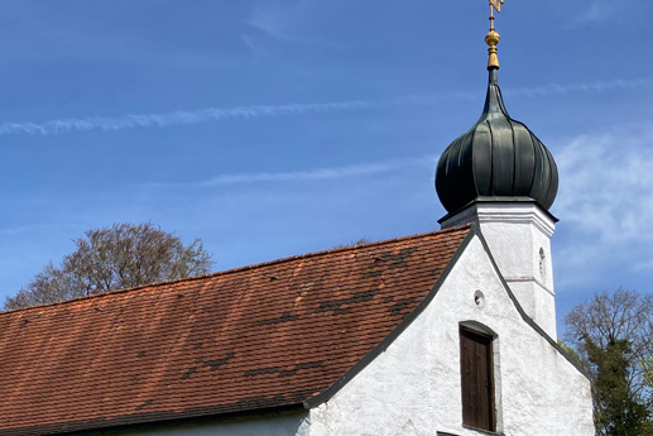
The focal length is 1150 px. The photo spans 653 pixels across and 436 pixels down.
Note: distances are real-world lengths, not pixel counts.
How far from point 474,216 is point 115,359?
1156 centimetres

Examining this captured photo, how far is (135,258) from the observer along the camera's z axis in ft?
128

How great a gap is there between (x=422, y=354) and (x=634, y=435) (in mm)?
23830

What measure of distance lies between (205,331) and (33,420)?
332 centimetres

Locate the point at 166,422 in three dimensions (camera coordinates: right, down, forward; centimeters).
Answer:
(-244, 313, 1727)

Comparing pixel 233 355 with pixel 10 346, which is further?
pixel 10 346

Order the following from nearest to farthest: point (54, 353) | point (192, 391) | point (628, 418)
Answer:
1. point (192, 391)
2. point (54, 353)
3. point (628, 418)

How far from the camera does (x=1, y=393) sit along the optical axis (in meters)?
20.5

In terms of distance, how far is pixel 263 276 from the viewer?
68.6ft

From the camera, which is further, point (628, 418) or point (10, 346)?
point (628, 418)

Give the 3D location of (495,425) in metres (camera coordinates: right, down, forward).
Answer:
(2.88, 3.54, 19.76)

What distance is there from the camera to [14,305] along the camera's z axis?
38.2 metres

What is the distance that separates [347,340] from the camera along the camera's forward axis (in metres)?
17.8

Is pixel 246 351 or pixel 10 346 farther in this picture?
pixel 10 346

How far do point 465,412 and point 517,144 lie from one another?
36.4ft

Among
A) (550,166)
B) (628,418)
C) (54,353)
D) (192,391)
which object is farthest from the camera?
(628,418)

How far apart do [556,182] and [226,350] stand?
13061 millimetres

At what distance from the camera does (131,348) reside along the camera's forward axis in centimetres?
2029

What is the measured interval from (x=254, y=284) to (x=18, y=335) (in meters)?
5.43

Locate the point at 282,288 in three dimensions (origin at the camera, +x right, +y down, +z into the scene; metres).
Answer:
(-0.78, 1.25, 20.23)

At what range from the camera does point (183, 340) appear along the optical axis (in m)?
19.8

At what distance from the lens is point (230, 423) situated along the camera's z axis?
1695 centimetres

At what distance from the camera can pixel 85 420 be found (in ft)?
60.0
